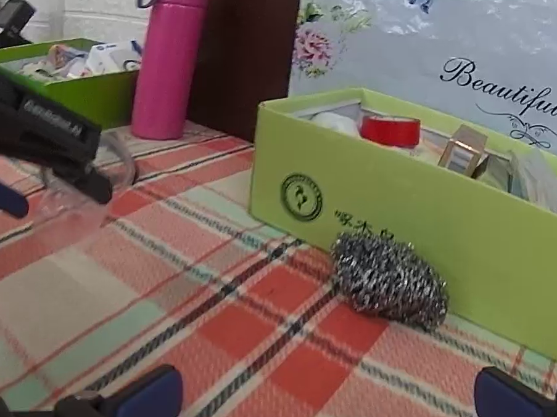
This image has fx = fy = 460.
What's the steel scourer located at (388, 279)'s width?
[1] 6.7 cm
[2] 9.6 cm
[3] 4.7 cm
[3]
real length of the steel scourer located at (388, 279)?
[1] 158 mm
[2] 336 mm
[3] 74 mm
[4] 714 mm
[3]
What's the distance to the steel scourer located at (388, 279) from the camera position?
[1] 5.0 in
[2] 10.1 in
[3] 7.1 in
[2]
